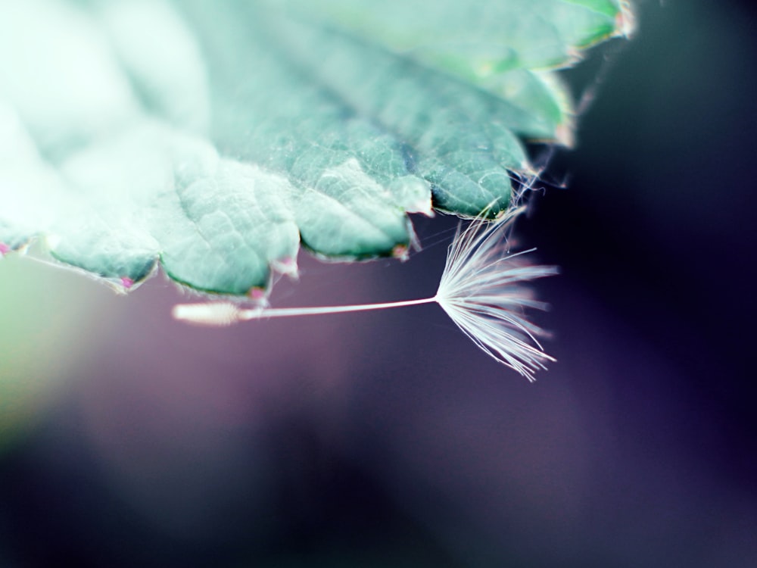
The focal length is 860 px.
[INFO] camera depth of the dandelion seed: 0.036 m.
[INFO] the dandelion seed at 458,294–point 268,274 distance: 0.012 m.
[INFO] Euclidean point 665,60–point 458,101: 0.022 m.
